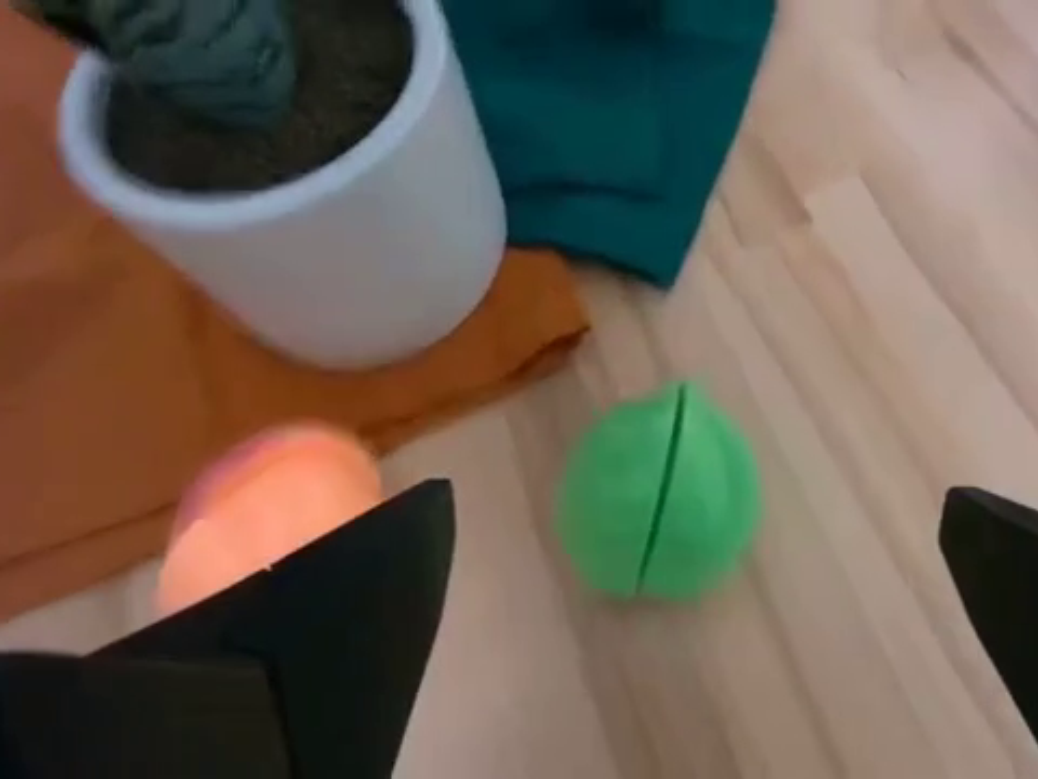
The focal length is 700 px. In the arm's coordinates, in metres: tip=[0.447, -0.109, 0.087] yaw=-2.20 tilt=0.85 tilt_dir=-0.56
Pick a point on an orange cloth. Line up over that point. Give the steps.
Orange cloth: at (70, 412)
Where the gripper would land: (689, 591)
Offset right in the picture ≈ -0.185 m
Offset up in the picture ≈ 0.058 m
Picture right, in the arm's axes = (cos(yaw), sin(yaw)) = (cos(-2.20), sin(-2.20)) = (-0.589, -0.808)
Picture up, in the arm's axes = (-sin(yaw), cos(yaw)) = (0.808, -0.589)
Move = offset right × picture right + offset up × picture up = -0.185 × (-0.589, -0.808) + 0.058 × (0.808, -0.589) = (0.156, 0.115) m
Target = tip + move = (0.447, -0.109) + (0.156, 0.115) = (0.603, 0.006) m
Length of the move = √(0.156² + 0.115²) = 0.194 m
Lined up before moving (within 0.02 m)? 0.194 ≥ 0.02, so no
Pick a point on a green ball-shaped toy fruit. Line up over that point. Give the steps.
Green ball-shaped toy fruit: at (658, 492)
Where the gripper would land: (689, 591)
Offset right in the picture ≈ -0.006 m
Offset up in the picture ≈ 0.017 m
Picture right, in the arm's axes = (cos(yaw), sin(yaw)) = (cos(-2.20), sin(-2.20)) = (-0.589, -0.808)
Picture up, in the arm's axes = (-sin(yaw), cos(yaw)) = (0.808, -0.589)
Move = offset right × picture right + offset up × picture up = -0.006 × (-0.589, -0.808) + 0.017 × (0.808, -0.589) = (0.017, -0.005) m
Target = tip + move = (0.447, -0.109) + (0.017, -0.005) = (0.464, -0.114) m
Length of the move = √(0.017² + (-0.005)²) = 0.018 m
Lined up before moving (within 0.02 m)? 0.018 < 0.02, so yes
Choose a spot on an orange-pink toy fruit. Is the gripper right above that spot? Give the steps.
Orange-pink toy fruit: at (264, 509)
Where the gripper would land: (689, 591)
Offset right in the picture ≈ -0.092 m
Offset up in the picture ≈ 0.015 m
Picture right, in the arm's axes = (cos(yaw), sin(yaw)) = (cos(-2.20), sin(-2.20)) = (-0.589, -0.808)
Picture up, in the arm's axes = (-sin(yaw), cos(yaw)) = (0.808, -0.589)
Move = offset right × picture right + offset up × picture up = -0.092 × (-0.589, -0.808) + 0.015 × (0.808, -0.589) = (0.066, 0.066) m
Target = tip + move = (0.447, -0.109) + (0.066, 0.066) = (0.513, -0.043) m
Length of the move = √(0.066² + 0.066²) = 0.093 m
Lined up (within 0.02 m)? 0.093 ≥ 0.02, so no
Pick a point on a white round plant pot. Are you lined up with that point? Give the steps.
White round plant pot: at (295, 217)
Where the gripper would land: (689, 591)
Offset right in the picture ≈ -0.084 m
Offset up in the picture ≈ 0.071 m
Picture right, in the arm's axes = (cos(yaw), sin(yaw)) = (cos(-2.20), sin(-2.20)) = (-0.589, -0.808)
Picture up, in the arm's axes = (-sin(yaw), cos(yaw)) = (0.808, -0.589)
Move = offset right × picture right + offset up × picture up = -0.084 × (-0.589, -0.808) + 0.071 × (0.808, -0.589) = (0.107, 0.026) m
Target = tip + move = (0.447, -0.109) + (0.107, 0.026) = (0.554, -0.083) m
Length of the move = √(0.107² + 0.026²) = 0.110 m
Lined up (within 0.02 m)? 0.110 ≥ 0.02, so no
